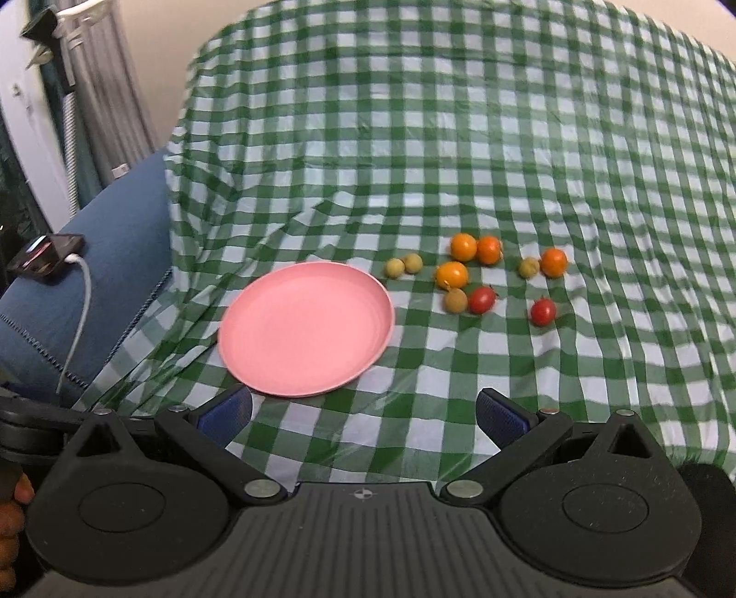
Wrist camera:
Would you need to add to the red cherry tomato @ (543,312)'s x-coordinate to reach the centre's x?
Answer: No.
Imagine a barrier running down the right edge of the frame. Which would be nearer to it sideways, the red cherry tomato @ (543,312) or the green fruit @ (412,262)?
Answer: The red cherry tomato.
